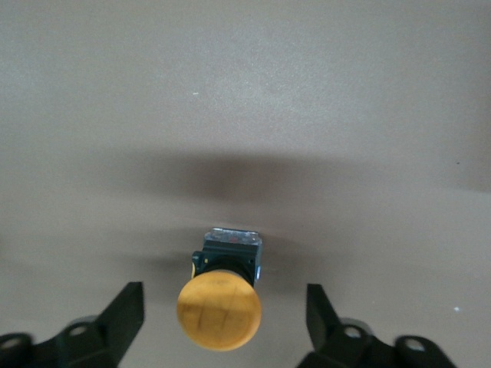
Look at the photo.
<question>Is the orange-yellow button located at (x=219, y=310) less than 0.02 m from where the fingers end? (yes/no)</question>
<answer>no</answer>
